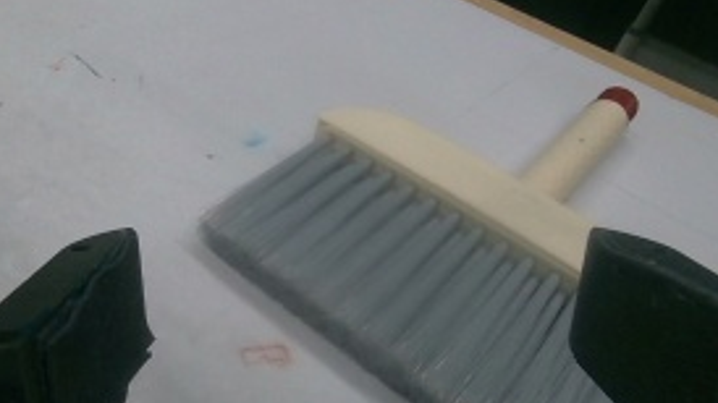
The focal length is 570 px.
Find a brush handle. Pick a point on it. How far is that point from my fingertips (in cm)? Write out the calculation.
Where the fingertips would meet: at (358, 276), depth ≈ 11.2 cm
Brush handle: at (569, 158), depth ≈ 24.2 cm
Forward = object depth − fingertip depth = 24.2 − 11.2 = 13.0 cm
Right of the fingertips ≈ 10.1 cm
Down from the fingertips ≈ -4.3 cm
Distance = √(forward² + right² + down²) = √(13.0² + 10.1² + (-4.3)²) = 17.0 cm
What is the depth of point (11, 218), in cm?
18.3
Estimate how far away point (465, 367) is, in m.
0.16
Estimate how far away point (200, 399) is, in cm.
15.2
